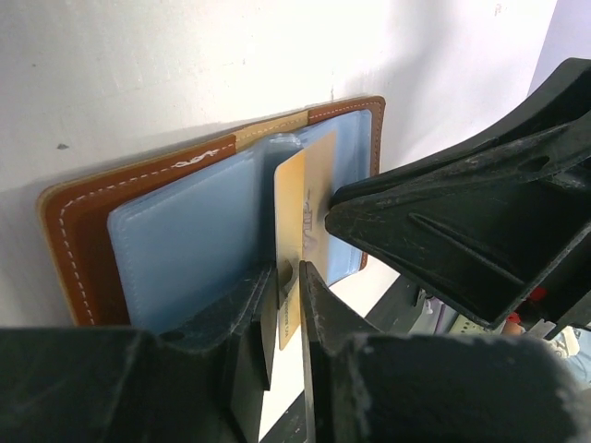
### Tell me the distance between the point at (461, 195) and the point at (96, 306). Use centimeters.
Best guess: 13.0 cm.

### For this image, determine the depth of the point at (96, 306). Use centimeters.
Around 9.4 cm.

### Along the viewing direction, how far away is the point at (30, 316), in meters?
I'd say 0.089 m.

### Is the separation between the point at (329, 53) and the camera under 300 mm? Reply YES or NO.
YES

